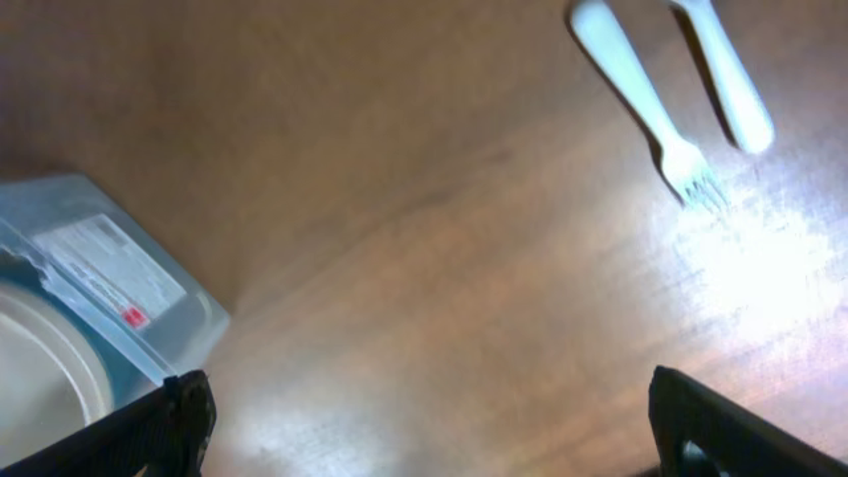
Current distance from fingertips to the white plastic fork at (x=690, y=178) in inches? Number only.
10.8

